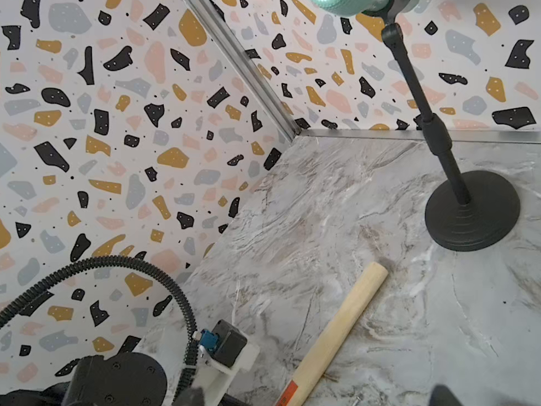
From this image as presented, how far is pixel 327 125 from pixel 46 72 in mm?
538

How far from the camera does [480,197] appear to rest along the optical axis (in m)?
0.437

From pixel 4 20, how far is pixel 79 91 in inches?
5.40

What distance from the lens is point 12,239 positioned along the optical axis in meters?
0.701

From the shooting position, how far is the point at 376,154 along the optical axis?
65.7 cm

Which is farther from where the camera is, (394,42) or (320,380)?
(320,380)

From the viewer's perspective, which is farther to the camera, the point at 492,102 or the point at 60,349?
the point at 60,349

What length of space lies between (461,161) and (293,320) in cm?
32.8

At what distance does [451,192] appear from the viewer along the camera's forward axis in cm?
46.8

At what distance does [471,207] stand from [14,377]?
810mm

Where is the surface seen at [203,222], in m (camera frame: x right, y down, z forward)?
(-0.145, 0.041, 0.873)

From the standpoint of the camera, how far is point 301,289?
567 millimetres

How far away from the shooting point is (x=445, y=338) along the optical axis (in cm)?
38.1

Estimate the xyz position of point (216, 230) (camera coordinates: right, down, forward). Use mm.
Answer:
(-119, 59, 891)

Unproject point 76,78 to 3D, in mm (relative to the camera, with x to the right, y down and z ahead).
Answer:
(-340, -209, 712)

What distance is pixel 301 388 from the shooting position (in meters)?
0.437

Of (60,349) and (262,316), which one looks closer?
(262,316)

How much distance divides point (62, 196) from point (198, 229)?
10.48 inches

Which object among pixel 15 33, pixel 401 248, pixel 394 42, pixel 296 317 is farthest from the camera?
pixel 15 33

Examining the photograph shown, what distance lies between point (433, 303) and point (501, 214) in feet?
0.415

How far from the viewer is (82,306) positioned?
0.767 m

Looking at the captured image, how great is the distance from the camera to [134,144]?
2.547 feet

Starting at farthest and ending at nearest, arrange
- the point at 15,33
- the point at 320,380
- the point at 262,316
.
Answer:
the point at 15,33 → the point at 262,316 → the point at 320,380
